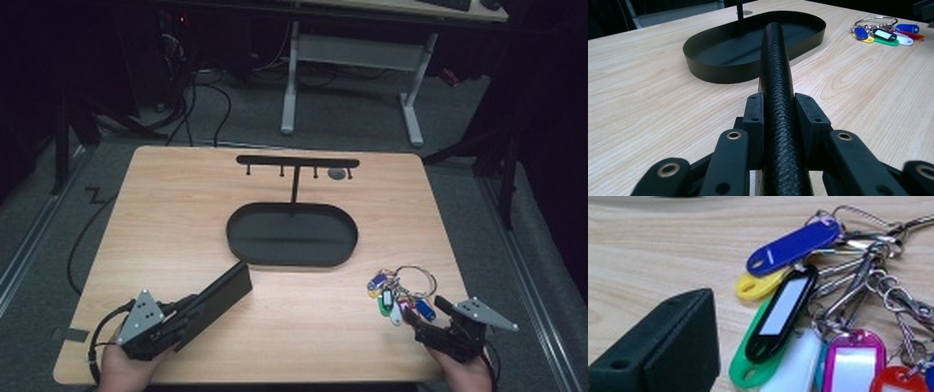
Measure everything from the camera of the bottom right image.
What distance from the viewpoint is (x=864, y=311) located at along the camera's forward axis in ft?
0.528

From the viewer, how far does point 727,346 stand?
17.1cm

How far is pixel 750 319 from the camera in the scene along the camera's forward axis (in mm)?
177

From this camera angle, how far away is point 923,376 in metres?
0.129

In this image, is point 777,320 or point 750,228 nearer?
point 777,320

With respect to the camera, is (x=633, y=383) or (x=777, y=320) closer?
(x=633, y=383)

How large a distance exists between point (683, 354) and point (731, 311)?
3.92 inches

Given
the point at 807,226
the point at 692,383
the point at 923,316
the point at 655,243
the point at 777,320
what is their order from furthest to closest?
the point at 655,243, the point at 807,226, the point at 777,320, the point at 923,316, the point at 692,383

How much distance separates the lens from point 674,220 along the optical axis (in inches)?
9.76

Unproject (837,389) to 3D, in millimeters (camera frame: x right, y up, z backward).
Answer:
(26, -32, -133)

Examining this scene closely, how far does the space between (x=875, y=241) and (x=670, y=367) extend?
0.121 metres

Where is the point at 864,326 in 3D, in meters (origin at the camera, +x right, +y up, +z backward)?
(0.042, -0.013, -0.157)

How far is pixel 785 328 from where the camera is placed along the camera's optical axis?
14.9 cm

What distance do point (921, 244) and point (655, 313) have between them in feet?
0.435

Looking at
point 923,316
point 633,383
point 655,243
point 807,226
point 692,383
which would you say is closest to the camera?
point 633,383

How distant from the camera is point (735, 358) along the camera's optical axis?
0.529ft

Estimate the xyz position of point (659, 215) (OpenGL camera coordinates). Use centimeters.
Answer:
(-5.9, 4.7, -25.7)

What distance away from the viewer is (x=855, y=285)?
0.513 ft

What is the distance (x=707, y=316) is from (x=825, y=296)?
8.0cm

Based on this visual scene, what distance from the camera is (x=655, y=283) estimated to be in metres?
0.213

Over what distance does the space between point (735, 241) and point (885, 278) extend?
0.316 feet

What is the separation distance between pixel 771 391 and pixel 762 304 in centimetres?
4.6
